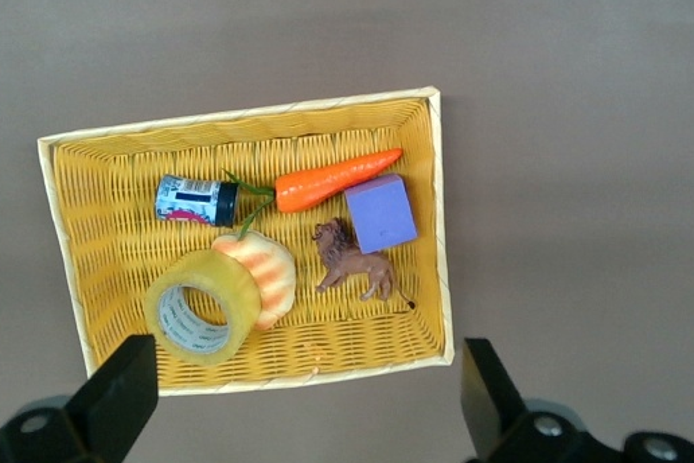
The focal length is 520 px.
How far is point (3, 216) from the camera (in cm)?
57.0
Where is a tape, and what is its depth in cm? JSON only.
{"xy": [191, 339], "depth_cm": 55.0}
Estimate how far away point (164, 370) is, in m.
0.56
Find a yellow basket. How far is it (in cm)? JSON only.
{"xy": [101, 172], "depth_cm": 55.7}
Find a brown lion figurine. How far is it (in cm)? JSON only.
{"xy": [343, 260], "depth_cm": 55.3}
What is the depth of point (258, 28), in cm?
54.7
